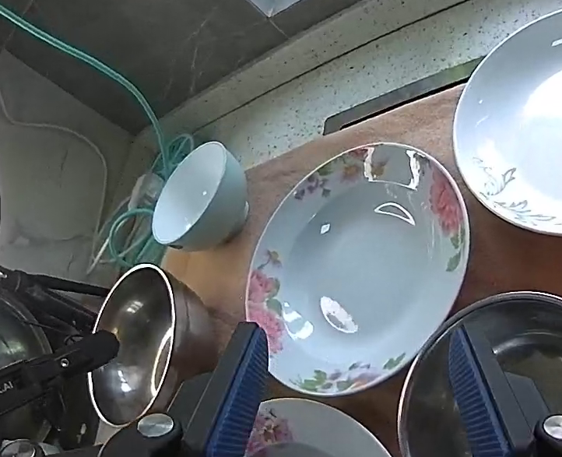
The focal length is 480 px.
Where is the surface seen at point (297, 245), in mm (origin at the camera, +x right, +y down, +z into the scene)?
(13, 13, 372)

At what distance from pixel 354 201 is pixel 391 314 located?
94 mm

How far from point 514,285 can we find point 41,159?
65.0cm

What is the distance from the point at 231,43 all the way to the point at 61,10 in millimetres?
241

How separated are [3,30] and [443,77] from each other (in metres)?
0.608

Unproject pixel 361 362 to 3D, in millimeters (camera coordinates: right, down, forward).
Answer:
(47, 82, 283)

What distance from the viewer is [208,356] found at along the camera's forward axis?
38.0 cm

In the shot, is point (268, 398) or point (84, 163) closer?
point (268, 398)

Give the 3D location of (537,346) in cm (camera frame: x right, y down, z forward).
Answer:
(12.1, 5.8, 20.3)

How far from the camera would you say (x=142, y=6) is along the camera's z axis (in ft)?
1.746

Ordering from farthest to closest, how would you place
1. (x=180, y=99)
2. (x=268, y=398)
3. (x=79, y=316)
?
1. (x=180, y=99)
2. (x=79, y=316)
3. (x=268, y=398)

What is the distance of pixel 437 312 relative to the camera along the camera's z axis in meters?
0.255

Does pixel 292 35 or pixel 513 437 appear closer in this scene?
pixel 513 437

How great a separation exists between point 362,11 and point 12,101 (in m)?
0.515

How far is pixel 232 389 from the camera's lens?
0.096 meters

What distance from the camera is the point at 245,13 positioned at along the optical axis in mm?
525

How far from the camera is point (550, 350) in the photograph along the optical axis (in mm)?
198

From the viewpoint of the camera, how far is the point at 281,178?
455 mm

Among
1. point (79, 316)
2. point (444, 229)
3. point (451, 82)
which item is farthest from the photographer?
point (79, 316)

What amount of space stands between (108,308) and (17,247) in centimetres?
26.1

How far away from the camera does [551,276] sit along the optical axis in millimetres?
235

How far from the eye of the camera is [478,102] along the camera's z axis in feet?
0.979

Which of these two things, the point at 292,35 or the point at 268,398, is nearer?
the point at 268,398
